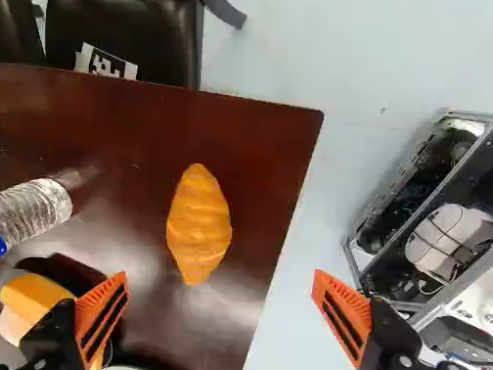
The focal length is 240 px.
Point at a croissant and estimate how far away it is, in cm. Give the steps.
Location: (198, 224)
Edges: (165, 224), (230, 224)
Size in the image = 230 - 165 = 65 px
Physical size ≈ 6.6 cm
Depth = focal length × physical size / size in the image = 240 × 6.6 / 65 = 24.4 cm
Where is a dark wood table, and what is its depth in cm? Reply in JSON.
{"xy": [269, 151], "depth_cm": 22.0}
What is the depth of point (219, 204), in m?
0.235
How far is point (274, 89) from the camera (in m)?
0.844
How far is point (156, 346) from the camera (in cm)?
41.9
